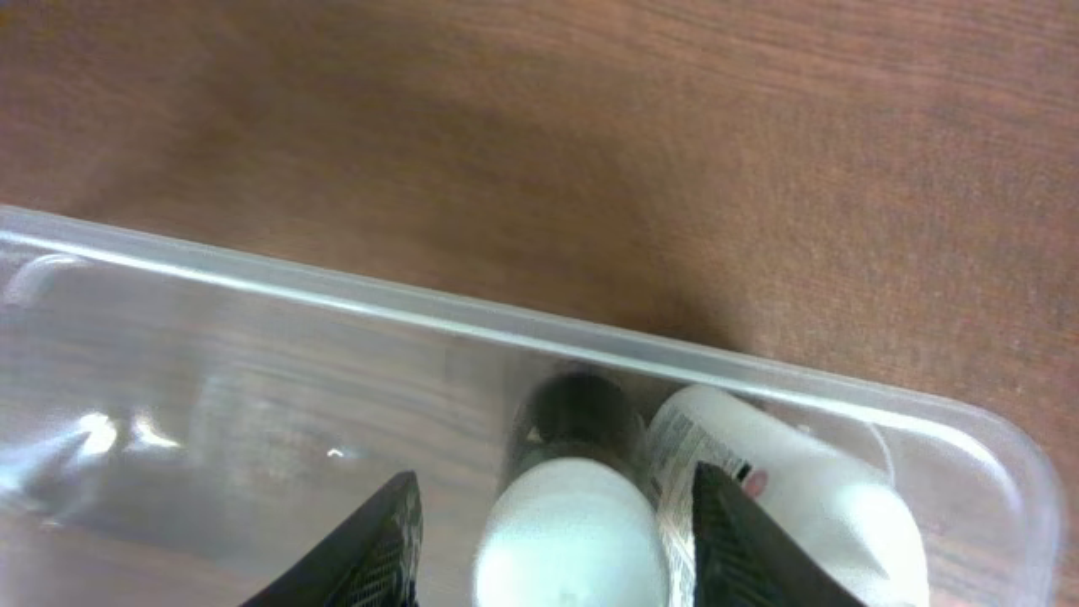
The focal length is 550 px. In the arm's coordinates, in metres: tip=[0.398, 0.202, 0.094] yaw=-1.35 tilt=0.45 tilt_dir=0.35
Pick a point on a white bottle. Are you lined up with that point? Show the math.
White bottle: at (818, 489)
Spot straight below the gripper: (533, 502)
Offset right in the image ≈ 0.051 m
Offset up in the image ≈ 0.002 m
Image right, in the arm's axes = (cos(yaw), sin(yaw)) = (cos(-1.35), sin(-1.35)) = (0.219, -0.976)
Image up, in the arm's axes = (-sin(yaw), cos(yaw)) = (0.976, 0.219)
Move = offset right × image right + offset up × image up = 0.051 × (0.219, -0.976) + 0.002 × (0.976, 0.219) = (0.013, -0.049) m
Target = tip + move = (0.398, 0.202) + (0.013, -0.049) = (0.411, 0.153) m
Distance to move = √(0.013² + (-0.049)²) = 0.051 m
Lined up (within 0.02 m)? 0.051 ≥ 0.02, so no
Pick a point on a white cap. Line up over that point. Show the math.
White cap: at (570, 548)
Spot straight below the gripper: (533, 502)
Offset right in the image ≈ 0.007 m
Offset up in the image ≈ -0.002 m
Image right, in the arm's axes = (cos(yaw), sin(yaw)) = (cos(-1.35), sin(-1.35)) = (0.219, -0.976)
Image up, in the arm's axes = (-sin(yaw), cos(yaw)) = (0.976, 0.219)
Move = offset right × image right + offset up × image up = 0.007 × (0.219, -0.976) + (-0.002) × (0.976, 0.219) = (0.000, -0.007) m
Target = tip + move = (0.398, 0.202) + (0.000, -0.007) = (0.398, 0.195) m
Distance to move = √(0.000² + (-0.007)²) = 0.007 m
Already lined up (within 0.02 m)? 0.007 < 0.02, so yes
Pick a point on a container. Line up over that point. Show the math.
Container: at (230, 381)
Spot straight below the gripper: (533, 502)
Offset right in the image ≈ -0.122 m
Offset up in the image ≈ 0.005 m
Image right, in the arm's axes = (cos(yaw), sin(yaw)) = (cos(-1.35), sin(-1.35)) = (0.219, -0.976)
Image up, in the arm's axes = (-sin(yaw), cos(yaw)) = (0.976, 0.219)
Move = offset right × image right + offset up × image up = -0.122 × (0.219, -0.976) + 0.005 × (0.976, 0.219) = (-0.022, 0.120) m
Target = tip + move = (0.398, 0.202) + (-0.022, 0.120) = (0.376, 0.322) m
Distance to move = √((-0.022)² + 0.120²) = 0.122 m
Already lined up (within 0.02 m)? 0.122 ≥ 0.02, so no
